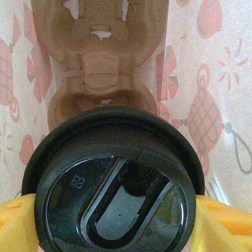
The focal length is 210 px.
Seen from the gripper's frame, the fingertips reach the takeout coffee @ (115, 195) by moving 0.0 in right, 0.5 in up and 0.3 in back.
